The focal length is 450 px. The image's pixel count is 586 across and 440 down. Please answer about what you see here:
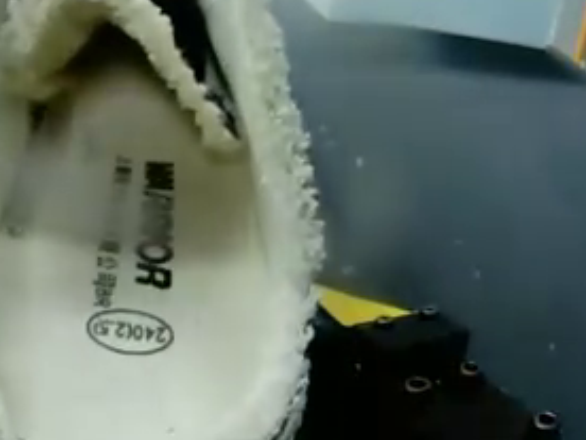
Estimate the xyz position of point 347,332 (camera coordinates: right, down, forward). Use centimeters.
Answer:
(1.2, 2.2, 8.8)

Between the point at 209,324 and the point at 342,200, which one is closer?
the point at 209,324

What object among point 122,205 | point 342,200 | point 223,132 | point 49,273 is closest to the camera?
point 49,273

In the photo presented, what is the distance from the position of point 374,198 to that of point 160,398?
0.411 ft

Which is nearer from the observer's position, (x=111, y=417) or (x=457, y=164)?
(x=111, y=417)

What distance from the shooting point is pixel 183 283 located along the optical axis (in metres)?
0.10

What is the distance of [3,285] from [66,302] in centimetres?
1.5

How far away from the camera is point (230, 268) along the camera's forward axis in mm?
105

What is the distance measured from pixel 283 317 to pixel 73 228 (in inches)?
2.30

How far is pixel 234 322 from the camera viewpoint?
0.09 m

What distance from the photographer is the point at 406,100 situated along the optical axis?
10.06 inches

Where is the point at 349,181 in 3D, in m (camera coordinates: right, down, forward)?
(0.024, -0.015, 0.186)

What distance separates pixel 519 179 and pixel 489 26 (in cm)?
25.5

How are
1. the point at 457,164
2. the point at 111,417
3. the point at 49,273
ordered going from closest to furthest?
1. the point at 111,417
2. the point at 49,273
3. the point at 457,164

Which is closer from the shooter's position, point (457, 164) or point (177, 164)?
point (177, 164)

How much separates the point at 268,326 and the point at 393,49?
288 mm

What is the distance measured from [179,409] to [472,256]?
0.13 meters

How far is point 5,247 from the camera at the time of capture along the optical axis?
0.09m

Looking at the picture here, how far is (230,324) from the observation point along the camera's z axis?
9.2 cm

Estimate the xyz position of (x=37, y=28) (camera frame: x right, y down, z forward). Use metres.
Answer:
(-0.063, -0.048, 0.092)

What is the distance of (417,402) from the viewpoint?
7.1 centimetres

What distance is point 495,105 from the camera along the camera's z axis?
0.28 m

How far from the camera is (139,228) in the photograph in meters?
0.11
